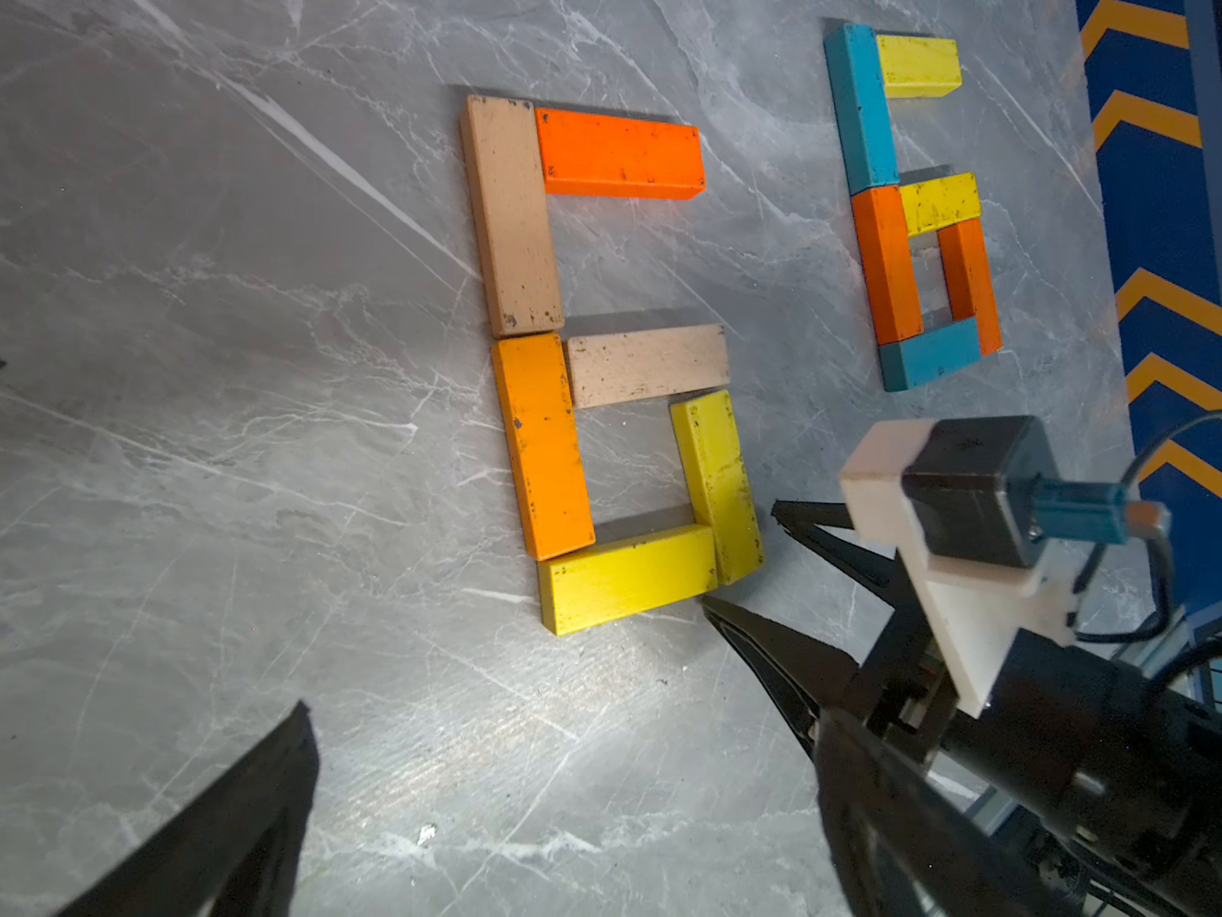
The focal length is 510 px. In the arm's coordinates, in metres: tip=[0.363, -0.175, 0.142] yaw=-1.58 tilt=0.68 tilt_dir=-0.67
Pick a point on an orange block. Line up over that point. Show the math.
Orange block: at (605, 157)
Spot straight below the gripper: (435, 600)
Offset right in the picture: about 0.070 m
Offset up in the picture: about 0.181 m
Picture right, in the arm's axes = (cos(yaw), sin(yaw)) = (cos(-1.58), sin(-1.58)) = (-0.009, -1.000)
Picture up, in the arm's axes = (-sin(yaw), cos(yaw)) = (1.000, -0.009)
Move = offset right * picture right + offset up * picture up = 0.070 * (-0.009, -1.000) + 0.181 * (1.000, -0.009) = (0.180, -0.072) m
Target = tip + move = (0.363, -0.175) + (0.180, -0.072) = (0.543, -0.247) m
Distance to move = sqrt(0.180^2 + (-0.072)^2) = 0.194 m
Lined up before moving (within 0.02 m)? 0.194 >= 0.02, so no
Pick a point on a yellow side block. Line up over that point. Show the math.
Yellow side block: at (615, 581)
Spot straight below the gripper: (435, 600)
Offset right in the picture: about 0.077 m
Offset up in the picture: about 0.003 m
Picture right, in the arm's axes = (cos(yaw), sin(yaw)) = (cos(-1.58), sin(-1.58)) = (-0.009, -1.000)
Picture up, in the arm's axes = (-sin(yaw), cos(yaw)) = (1.000, -0.009)
Move = offset right * picture right + offset up * picture up = 0.077 * (-0.009, -1.000) + 0.003 * (1.000, -0.009) = (0.002, -0.077) m
Target = tip + move = (0.363, -0.175) + (0.002, -0.077) = (0.365, -0.252) m
Distance to move = sqrt(0.002^2 + (-0.077)^2) = 0.077 m
Lined up before moving (within 0.02 m)? 0.077 >= 0.02, so no
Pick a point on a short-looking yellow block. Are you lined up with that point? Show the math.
Short-looking yellow block: at (920, 62)
Spot straight below the gripper: (435, 600)
Offset right in the picture: about 0.308 m
Offset up in the picture: about 0.301 m
Picture right, in the arm's axes = (cos(yaw), sin(yaw)) = (cos(-1.58), sin(-1.58)) = (-0.009, -1.000)
Picture up, in the arm's axes = (-sin(yaw), cos(yaw)) = (1.000, -0.009)
Move = offset right * picture right + offset up * picture up = 0.308 * (-0.009, -1.000) + 0.301 * (1.000, -0.009) = (0.298, -0.311) m
Target = tip + move = (0.363, -0.175) + (0.298, -0.311) = (0.661, -0.486) m
Distance to move = sqrt(0.298^2 + (-0.311)^2) = 0.431 m
Lined up (within 0.02 m)? 0.431 >= 0.02, so no
